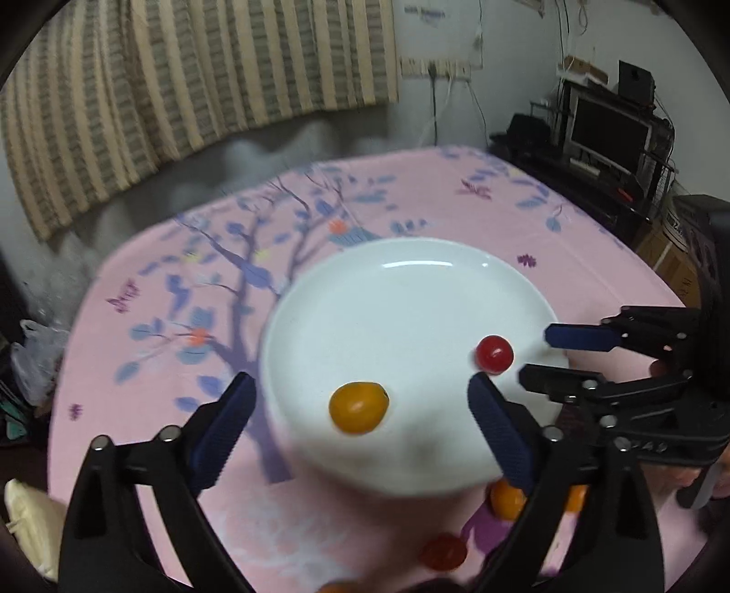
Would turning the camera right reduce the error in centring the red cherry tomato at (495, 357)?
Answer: yes
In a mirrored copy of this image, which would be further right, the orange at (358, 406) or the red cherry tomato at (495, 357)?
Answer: the orange
